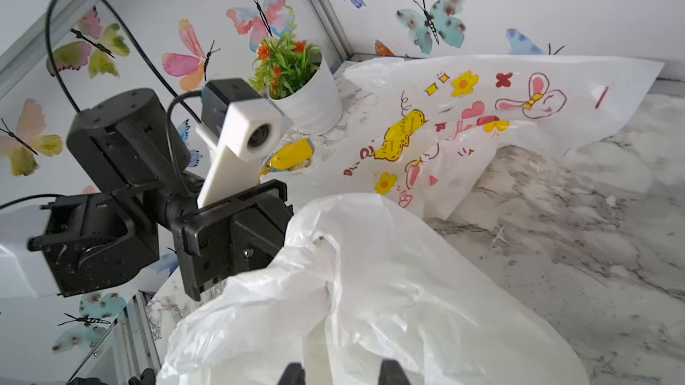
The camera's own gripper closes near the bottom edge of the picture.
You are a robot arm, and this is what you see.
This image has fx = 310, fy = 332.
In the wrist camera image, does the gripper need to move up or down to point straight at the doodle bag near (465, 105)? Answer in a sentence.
Pointing the TCP at the doodle bag near (465, 105) means moving it in the image up.

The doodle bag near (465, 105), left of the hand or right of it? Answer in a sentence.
Compared with the jaws, the doodle bag near (465, 105) is off to the right.

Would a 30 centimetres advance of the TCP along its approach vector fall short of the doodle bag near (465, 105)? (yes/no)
Yes.

